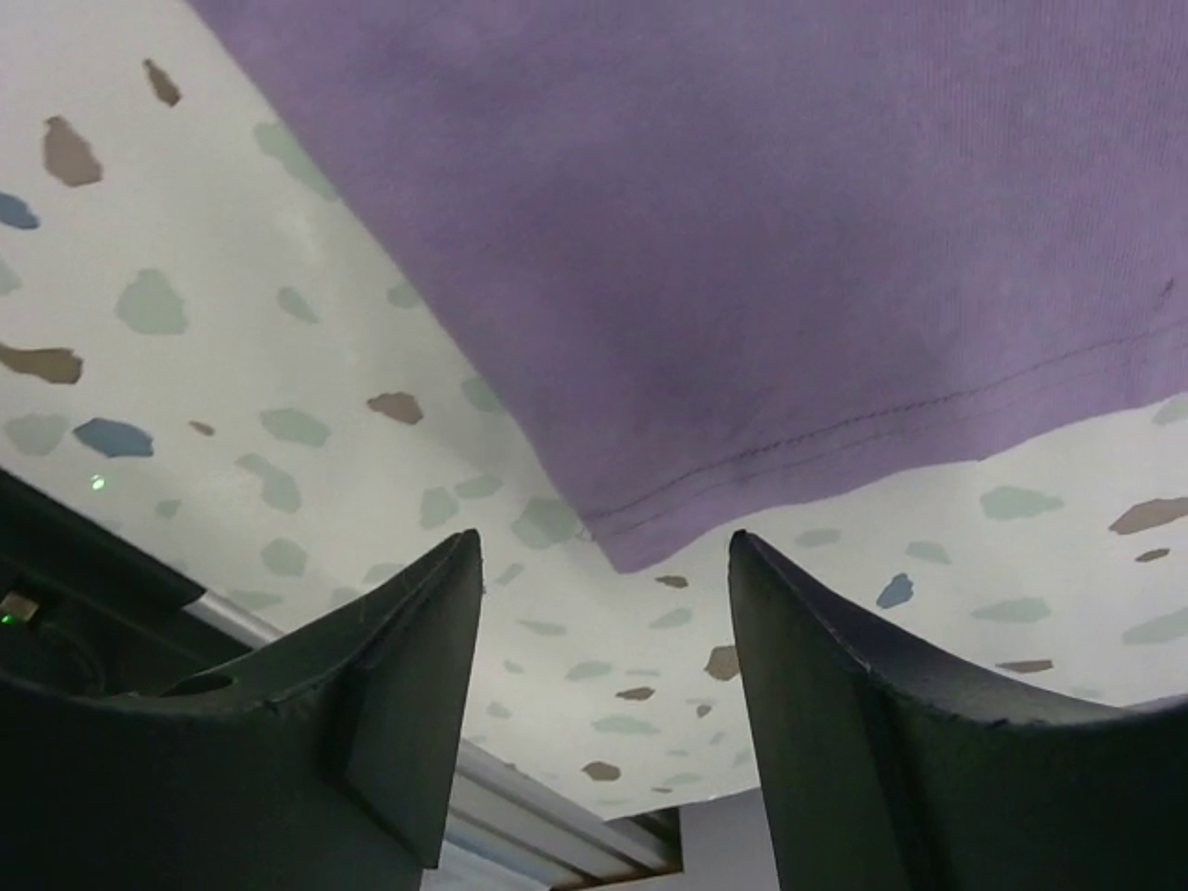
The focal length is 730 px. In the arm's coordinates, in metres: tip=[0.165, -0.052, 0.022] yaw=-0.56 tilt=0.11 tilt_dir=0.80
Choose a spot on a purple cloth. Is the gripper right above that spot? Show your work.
Purple cloth: pixel (761, 251)
Where the gripper would land: (600, 471)
Error right in the picture: about 0.028 m
Error up in the picture: about 0.054 m
Picture right, in the arm's axes = (cos(yaw), sin(yaw)) = (cos(-0.56), sin(-0.56)) = (0.847, -0.531)
Picture up, in the arm's axes = (-sin(yaw), cos(yaw)) = (0.531, 0.847)
Move = error right * picture right + error up * picture up = 0.028 * (0.847, -0.531) + 0.054 * (0.531, 0.847) = (0.052, 0.031) m
Target = tip + move = (0.165, -0.052) + (0.052, 0.031) = (0.217, -0.021) m
Distance to move = sqrt(0.052^2 + 0.031^2) = 0.061 m
Lined up (within 0.02 m)? 0.061 >= 0.02, so no
